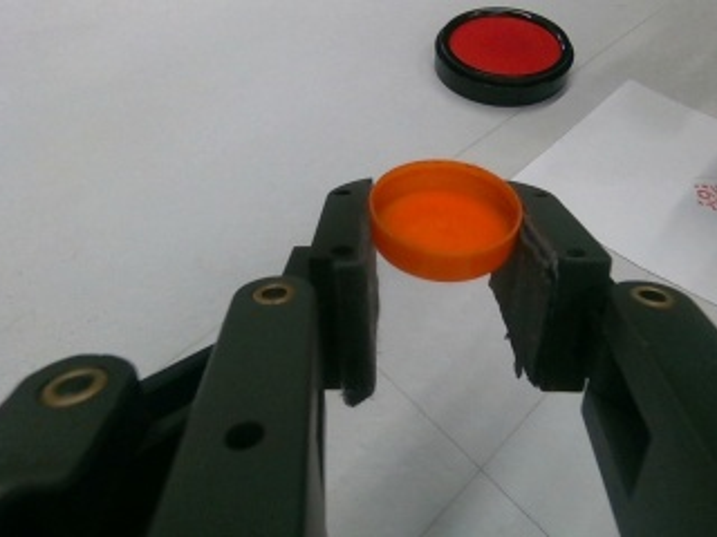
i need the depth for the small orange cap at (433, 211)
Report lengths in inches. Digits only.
3.3
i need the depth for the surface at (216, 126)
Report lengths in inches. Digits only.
9.1
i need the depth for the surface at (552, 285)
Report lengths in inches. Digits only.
2.9
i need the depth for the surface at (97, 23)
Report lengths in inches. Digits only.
11.4
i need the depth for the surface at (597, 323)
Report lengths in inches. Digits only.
2.8
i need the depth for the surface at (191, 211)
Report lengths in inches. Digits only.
7.9
